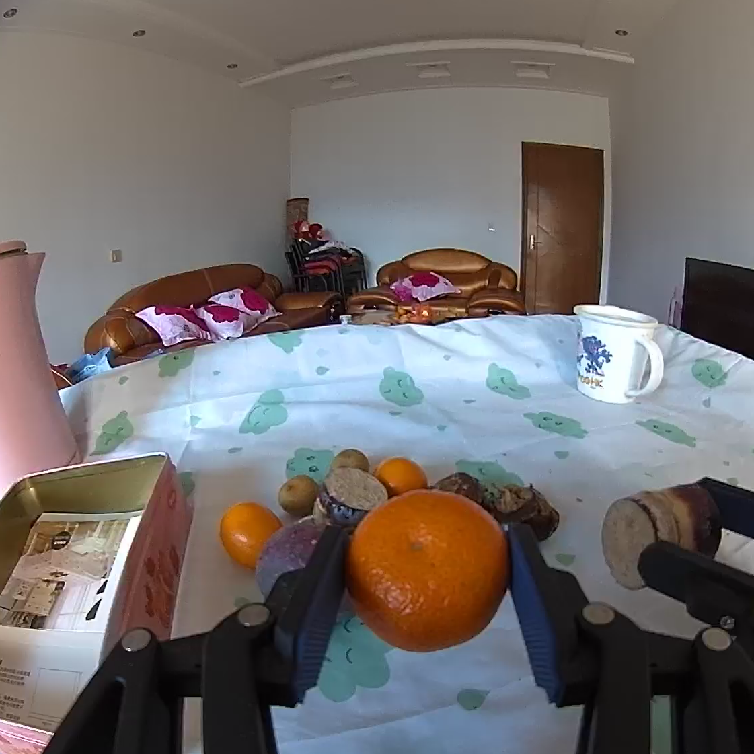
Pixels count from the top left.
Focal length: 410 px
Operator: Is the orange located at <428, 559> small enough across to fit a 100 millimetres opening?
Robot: yep
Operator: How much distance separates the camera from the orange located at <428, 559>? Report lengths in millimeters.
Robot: 98 millimetres
